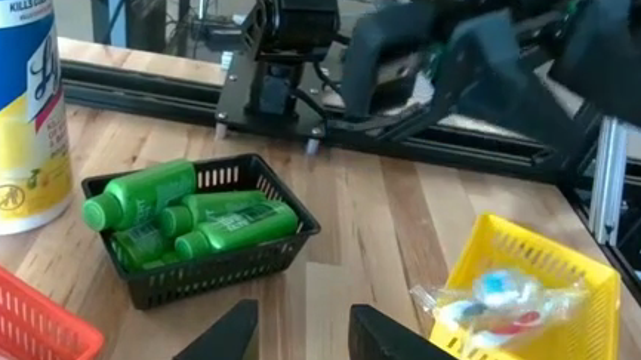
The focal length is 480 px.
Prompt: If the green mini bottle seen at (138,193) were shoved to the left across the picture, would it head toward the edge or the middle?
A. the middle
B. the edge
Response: B. the edge

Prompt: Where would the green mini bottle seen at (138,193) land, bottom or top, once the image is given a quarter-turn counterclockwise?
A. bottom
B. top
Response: A. bottom

